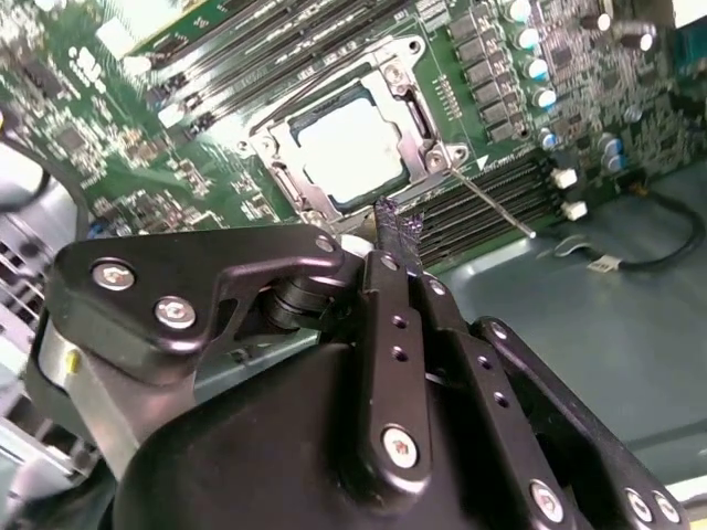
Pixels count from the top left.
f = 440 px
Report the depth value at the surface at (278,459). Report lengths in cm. Measured from the camera, the surface at (278,459) is 6.0 centimetres away.
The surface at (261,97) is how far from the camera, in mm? The camera sees the surface at (261,97) at a depth of 204 millimetres.
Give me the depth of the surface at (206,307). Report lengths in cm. The surface at (206,307) lies at roughly 7.5 centimetres from the camera.
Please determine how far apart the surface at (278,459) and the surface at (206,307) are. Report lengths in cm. Measured point to point, the surface at (278,459) and the surface at (206,307) are 2.9 centimetres apart.
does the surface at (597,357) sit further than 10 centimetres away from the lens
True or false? True
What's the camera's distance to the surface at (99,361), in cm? The camera is separated from the surface at (99,361) by 6.9 centimetres.
